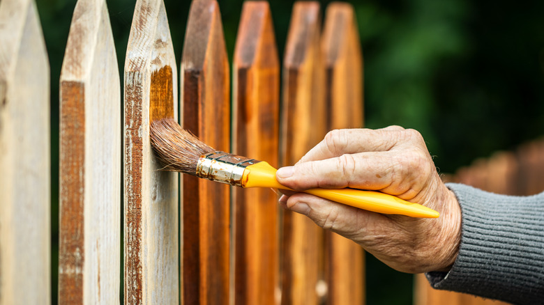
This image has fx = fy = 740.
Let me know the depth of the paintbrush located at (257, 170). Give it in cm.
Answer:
57.7
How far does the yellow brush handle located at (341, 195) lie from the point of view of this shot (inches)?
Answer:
23.0
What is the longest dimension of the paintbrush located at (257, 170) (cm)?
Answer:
23.1
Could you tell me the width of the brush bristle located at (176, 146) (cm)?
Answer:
3.6
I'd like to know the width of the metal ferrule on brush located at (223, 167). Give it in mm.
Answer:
24
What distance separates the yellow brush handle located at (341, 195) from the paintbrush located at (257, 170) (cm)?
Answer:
7.0
